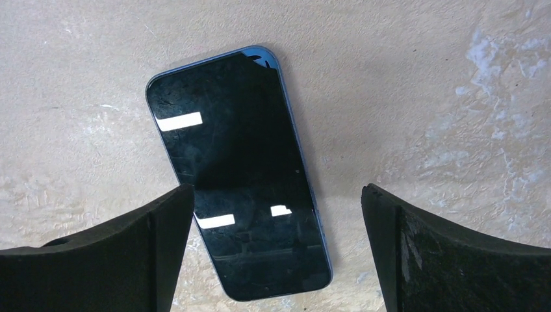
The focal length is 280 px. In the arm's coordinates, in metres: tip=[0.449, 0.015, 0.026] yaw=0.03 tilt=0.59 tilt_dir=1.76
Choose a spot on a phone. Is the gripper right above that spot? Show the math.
Phone: pixel (219, 103)
Going straight down, the gripper lands at: (279, 183)
Error right in the picture ≈ -0.031 m
Error up in the picture ≈ 0.044 m
Picture right, in the arm's axes = (cos(yaw), sin(yaw)) = (cos(0.03), sin(0.03)) = (1.000, 0.030)
Picture up, in the arm's axes = (-sin(yaw), cos(yaw)) = (-0.030, 1.000)
Move = error right · picture right + error up · picture up = -0.031 · (1.000, 0.030) + 0.044 · (-0.030, 1.000) = (-0.032, 0.043) m
New position = tip + move = (0.449, 0.015) + (-0.032, 0.043) = (0.417, 0.058) m
Length of the move = √((-0.032)² + 0.043²) = 0.054 m
Lined up (within 0.02 m)? 0.054 ≥ 0.02, so no
